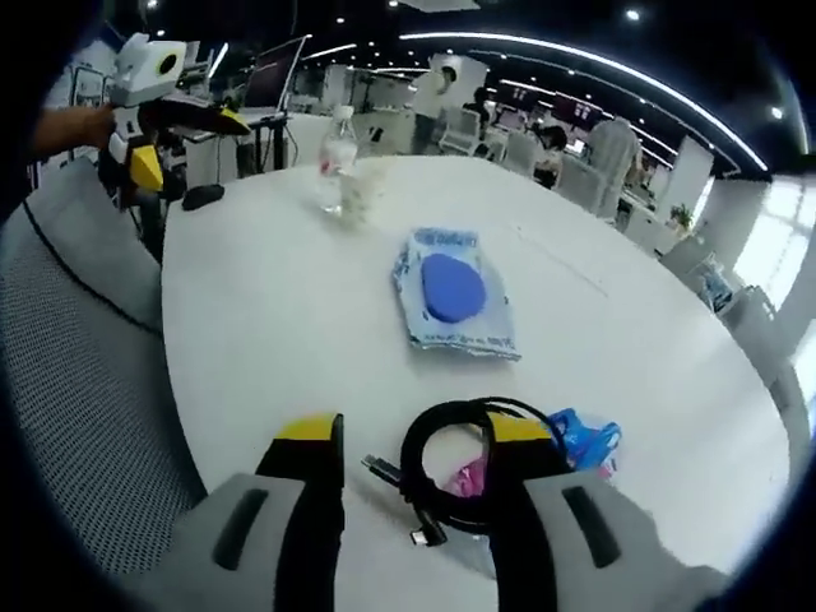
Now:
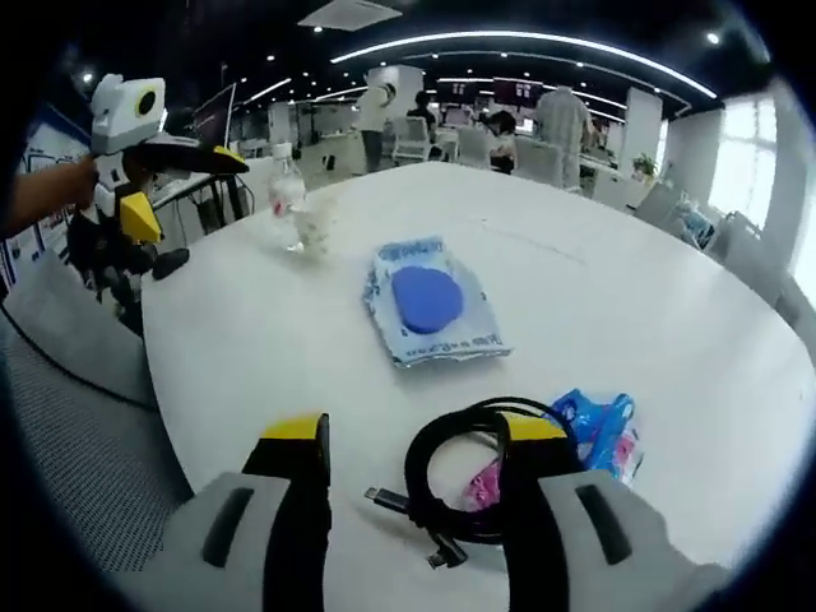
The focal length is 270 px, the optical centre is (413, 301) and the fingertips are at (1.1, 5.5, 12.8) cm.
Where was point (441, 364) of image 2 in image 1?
[455, 354]
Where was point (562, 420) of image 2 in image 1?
[556, 431]
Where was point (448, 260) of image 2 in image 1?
[478, 257]
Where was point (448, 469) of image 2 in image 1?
[441, 454]
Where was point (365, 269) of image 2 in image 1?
[399, 247]
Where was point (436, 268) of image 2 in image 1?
[466, 262]
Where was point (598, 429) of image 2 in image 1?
[583, 450]
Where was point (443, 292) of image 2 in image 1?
[468, 286]
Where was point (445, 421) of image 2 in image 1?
[447, 408]
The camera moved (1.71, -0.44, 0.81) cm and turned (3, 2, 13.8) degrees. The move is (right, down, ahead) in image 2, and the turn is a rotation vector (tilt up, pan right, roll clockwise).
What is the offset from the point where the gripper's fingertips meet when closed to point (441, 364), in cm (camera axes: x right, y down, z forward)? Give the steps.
In image 1: (455, 354)
Lens distortion: small
Without the rotation = (455, 354) rotated by (-3, -2, -13.8) degrees = (459, 358)
Disparity in x = 459 - 441 = 18 px
Pixels from centre = 459 - 413 = 46 px
Depth = (focal length * move right - pixels from centre * move ahead) / disparity = (270 * 1.71 - 46 * 0.81) / 18 = (461.7 - 37.26) / 18 = 424.44 / 18 = 23.6 cm
Right of the camera = (x - centre x) * depth / focal length = (441 - 413) * 23.6 / 270 = 2.4 cm
Down from the camera = (y - centre y) * depth / focal length = (364 - 301) * 23.6 / 270 = 5.5 cm
From the fingertips = (right, down, depth) - fingertips = (2.4, 5.5, 23.6) - (1.1, 5.5, 12.8) = (1.3, 0.0, 10.8) cm
Between the fingers? no
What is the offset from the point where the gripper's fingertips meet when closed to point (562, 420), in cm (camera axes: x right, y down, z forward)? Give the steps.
In image 1: (556, 431)
Lens distortion: too large to triangulate
Depth ≈ 16.3 cm
Right of the camera ≈ 11.0 cm
Down from the camera ≈ 8.8 cm
From the fingertips = (right, down, depth) - fingertips = (11.0, 8.8, 16.3) - (1.1, 5.5, 12.8) = (9.9, 3.3, 3.5) cm
Between the fingers? no
